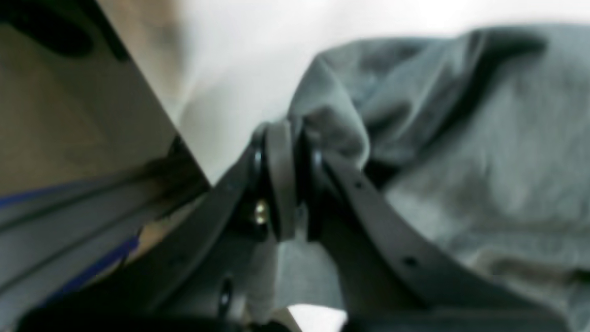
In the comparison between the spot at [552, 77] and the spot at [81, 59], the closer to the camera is the spot at [552, 77].
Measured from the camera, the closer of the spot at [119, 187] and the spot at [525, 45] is the spot at [525, 45].
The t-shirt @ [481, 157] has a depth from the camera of 0.156 m.
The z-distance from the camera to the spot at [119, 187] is 0.260 m.
